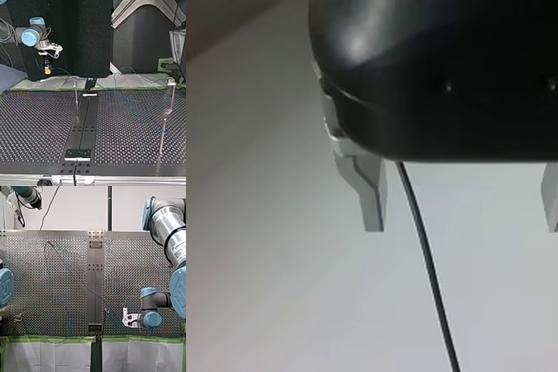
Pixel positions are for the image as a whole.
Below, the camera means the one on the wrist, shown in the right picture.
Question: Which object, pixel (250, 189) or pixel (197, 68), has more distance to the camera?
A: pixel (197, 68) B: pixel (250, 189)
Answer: A

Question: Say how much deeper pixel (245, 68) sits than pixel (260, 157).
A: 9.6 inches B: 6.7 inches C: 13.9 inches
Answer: B

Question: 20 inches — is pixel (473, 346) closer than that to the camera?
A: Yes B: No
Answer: A

